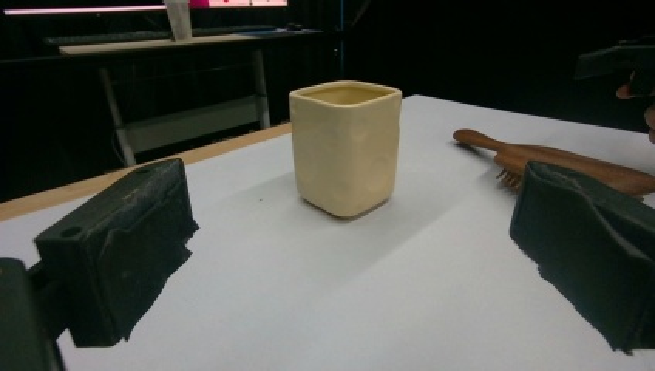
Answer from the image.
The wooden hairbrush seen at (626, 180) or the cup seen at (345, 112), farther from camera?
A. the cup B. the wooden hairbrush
B
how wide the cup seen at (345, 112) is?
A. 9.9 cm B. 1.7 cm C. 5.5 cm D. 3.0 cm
A
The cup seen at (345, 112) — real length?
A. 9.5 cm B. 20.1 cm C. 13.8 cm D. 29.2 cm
C
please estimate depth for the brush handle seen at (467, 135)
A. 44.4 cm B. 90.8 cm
A
